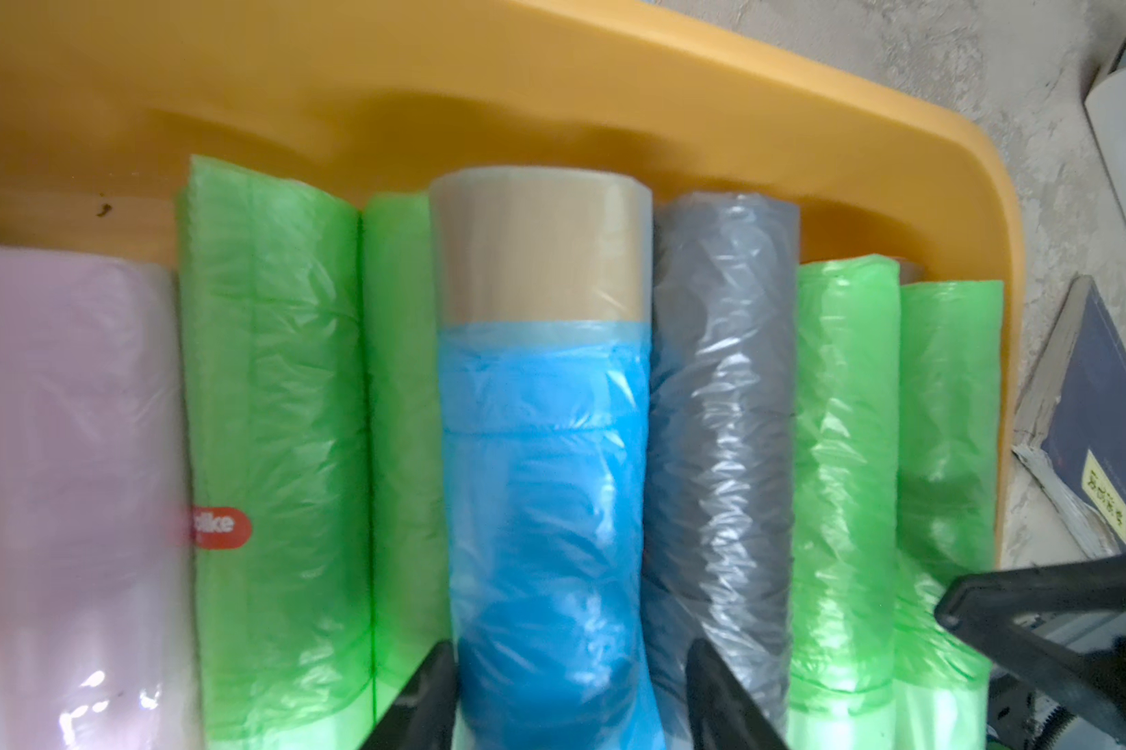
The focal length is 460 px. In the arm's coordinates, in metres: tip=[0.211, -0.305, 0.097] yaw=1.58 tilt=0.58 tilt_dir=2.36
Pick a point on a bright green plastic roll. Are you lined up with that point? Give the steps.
Bright green plastic roll: pixel (272, 427)
Going straight down, the gripper lands at: (574, 657)
Error right in the picture ≈ -0.057 m
Error up in the picture ≈ 0.044 m
Picture right, in the arm's axes = (cos(yaw), sin(yaw)) = (cos(1.58), sin(1.58)) = (-0.009, 1.000)
Picture up, in the arm's axes = (-sin(yaw), cos(yaw)) = (-1.000, -0.009)
Move = error right · picture right + error up · picture up = -0.057 · (-0.009, 1.000) + 0.044 · (-1.000, -0.009) = (-0.043, -0.057) m
Target = tip + move = (0.211, -0.305) + (-0.043, -0.057) = (0.168, -0.362) m
Length of the move = √((-0.043)² + (-0.057)²) = 0.071 m
Lined up (within 0.02 m)? 0.071 ≥ 0.02, so no
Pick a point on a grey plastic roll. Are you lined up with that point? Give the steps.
Grey plastic roll: pixel (721, 427)
Going straight down, the gripper lands at: (574, 657)
Error right in the picture ≈ 0.034 m
Error up in the picture ≈ 0.043 m
Picture right, in the arm's axes = (cos(yaw), sin(yaw)) = (cos(1.58), sin(1.58)) = (-0.009, 1.000)
Picture up, in the arm's axes = (-sin(yaw), cos(yaw)) = (-1.000, -0.009)
Move = error right · picture right + error up · picture up = 0.034 · (-0.009, 1.000) + 0.043 · (-1.000, -0.009) = (-0.043, 0.034) m
Target = tip + move = (0.211, -0.305) + (-0.043, 0.034) = (0.168, -0.271) m
Length of the move = √((-0.043)² + 0.034²) = 0.055 m
Lined up (within 0.02 m)? 0.055 ≥ 0.02, so no
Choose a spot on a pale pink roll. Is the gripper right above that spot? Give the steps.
Pale pink roll: pixel (60, 497)
Going straight down, the gripper lands at: (574, 657)
Error right in the picture ≈ -0.095 m
Error up in the picture ≈ 0.031 m
Picture right, in the arm's axes = (cos(yaw), sin(yaw)) = (cos(1.58), sin(1.58)) = (-0.009, 1.000)
Picture up, in the arm's axes = (-sin(yaw), cos(yaw)) = (-1.000, -0.009)
Move = error right · picture right + error up · picture up = -0.095 · (-0.009, 1.000) + 0.031 · (-1.000, -0.009) = (-0.030, -0.095) m
Target = tip + move = (0.211, -0.305) + (-0.030, -0.095) = (0.181, -0.400) m
Length of the move = √((-0.030)² + (-0.095)²) = 0.100 m
Lined up (within 0.02 m)? 0.100 ≥ 0.02, so no
